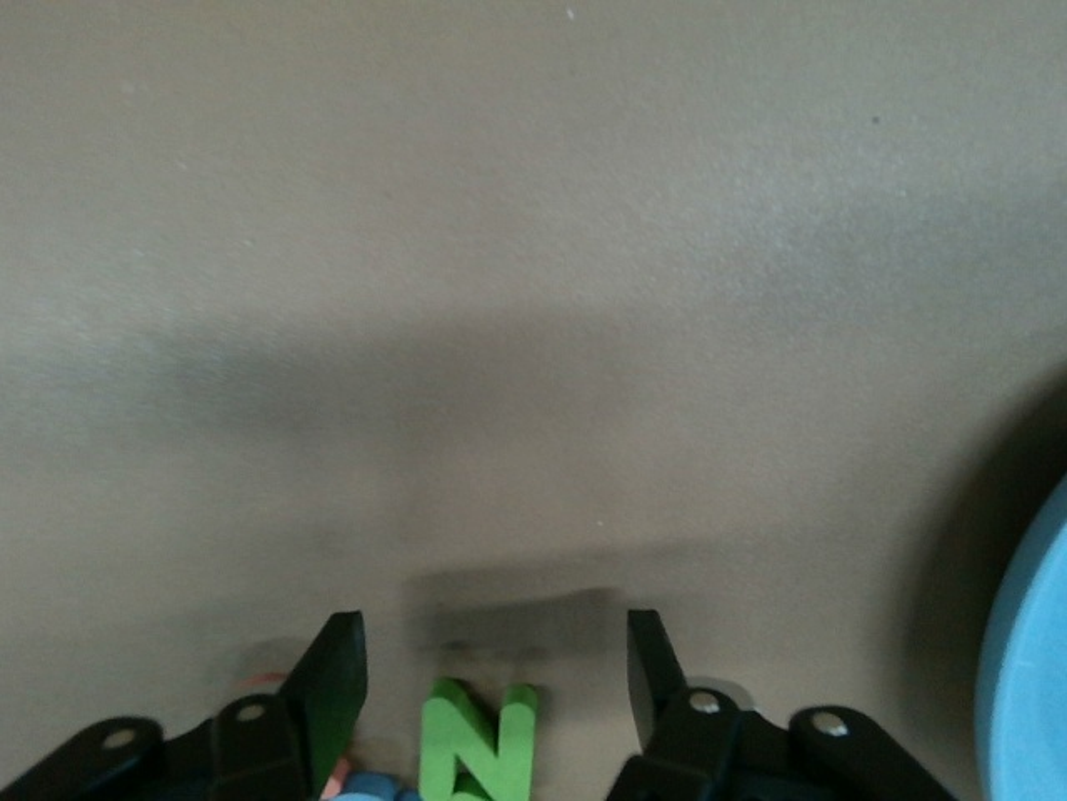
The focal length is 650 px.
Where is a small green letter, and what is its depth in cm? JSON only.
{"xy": [457, 735], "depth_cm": 16.9}
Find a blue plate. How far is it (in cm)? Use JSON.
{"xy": [1024, 746], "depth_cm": 15.7}
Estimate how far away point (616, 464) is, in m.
0.16
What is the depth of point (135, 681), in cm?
17.7
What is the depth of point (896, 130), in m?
0.15
